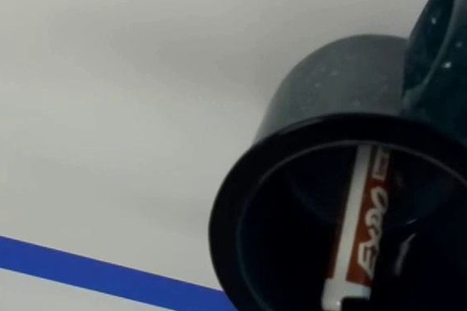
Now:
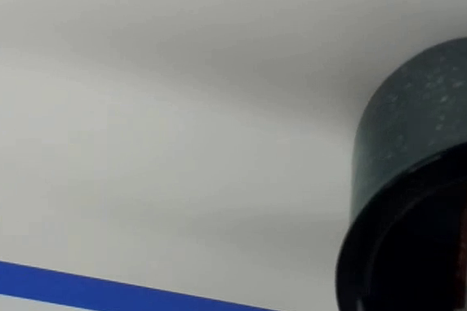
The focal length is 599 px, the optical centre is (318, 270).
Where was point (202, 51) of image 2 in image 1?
[125, 33]
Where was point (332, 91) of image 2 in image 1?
[244, 77]
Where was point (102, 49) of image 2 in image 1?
[34, 26]
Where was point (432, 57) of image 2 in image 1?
[328, 50]
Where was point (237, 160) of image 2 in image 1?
[160, 138]
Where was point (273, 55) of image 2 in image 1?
[188, 41]
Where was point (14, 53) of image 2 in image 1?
out of view
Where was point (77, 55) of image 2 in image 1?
[12, 30]
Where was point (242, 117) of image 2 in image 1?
[163, 97]
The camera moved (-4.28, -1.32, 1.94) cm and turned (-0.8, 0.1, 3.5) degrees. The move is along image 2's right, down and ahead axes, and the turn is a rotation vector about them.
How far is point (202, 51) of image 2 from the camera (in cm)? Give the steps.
Same point in image 1: (125, 33)
Lens distortion: small
With the camera's turn undone = (125, 33) rotated by (0.8, -0.1, -3.5) degrees = (108, 36)
Disparity in x = 108 - 202 = -94 px
Pixels from centre = 108 - 318 = -210 px
Depth = (focal length * move right - pixels from centre * move ahead) / disparity = (599 * (-4.28) - (-210) * 1.94) / (-94) = (-2563.72 - (-407.4)) / (-94) = -2156.32 / (-94) = 22.9 cm
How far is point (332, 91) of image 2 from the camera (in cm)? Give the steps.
Same point in image 1: (244, 77)
Lens distortion: small
With the camera's turn undone = (244, 77) rotated by (0.8, -0.1, -3.5) degrees = (231, 73)
Disparity in x = 231 - 332 = -101 px
Pixels from centre = 231 - 318 = -87 px
Depth = (focal length * move right - pixels from centre * move ahead) / disparity = (599 * (-4.28) - (-87) * 1.94) / (-101) = (-2563.72 - (-168.78)) / (-101) = -2394.94 / (-101) = 23.7 cm
